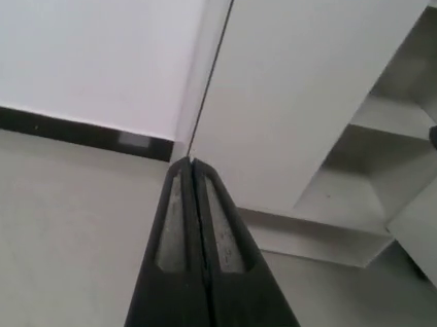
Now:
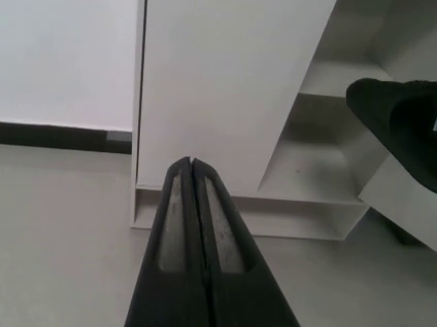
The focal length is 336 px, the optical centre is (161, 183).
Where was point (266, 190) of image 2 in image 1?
[299, 211]
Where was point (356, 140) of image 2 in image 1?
[387, 173]
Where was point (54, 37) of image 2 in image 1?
[112, 42]
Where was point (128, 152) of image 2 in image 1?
[164, 159]
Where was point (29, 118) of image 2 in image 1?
[73, 116]
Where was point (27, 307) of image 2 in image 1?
[62, 298]
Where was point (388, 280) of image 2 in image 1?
[403, 311]
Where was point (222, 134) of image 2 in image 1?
[270, 154]
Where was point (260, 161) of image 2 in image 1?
[300, 184]
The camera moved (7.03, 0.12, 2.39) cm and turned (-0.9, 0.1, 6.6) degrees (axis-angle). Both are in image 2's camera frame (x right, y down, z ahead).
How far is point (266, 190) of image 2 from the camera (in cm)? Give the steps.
Match in image 1: (299, 211)
Lens distortion: small
Corrected for the turn = (299, 211) rotated by (0.9, -0.1, -6.6) degrees = (300, 190)
Parallax in x = 300 − 266 = 34 px
Pixels from centre = 300 − 161 = 139 px
Depth = (focal length × move right − pixels from centre × move ahead) / parallax = (336 × 7.03 − 139 × 2.39) / 34 = (2362.08 − 332.21) / 34 = 2029.87 / 34 = 59.7 cm
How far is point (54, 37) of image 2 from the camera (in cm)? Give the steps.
Match in image 1: (112, 42)
Lens distortion: small
Corrected for the turn = (112, 42) rotated by (0.9, -0.1, -6.6) degrees = (95, 42)
Parallax in x = 95 − 54 = 41 px
Pixels from centre = 95 − 161 = -66 px
Depth = (focal length × move right − pixels from centre × move ahead) / parallax = (336 × 7.03 − (-66) × 2.39) / 41 = (2362.08 − (-157.74)) / 41 = 2519.82 / 41 = 61.5 cm
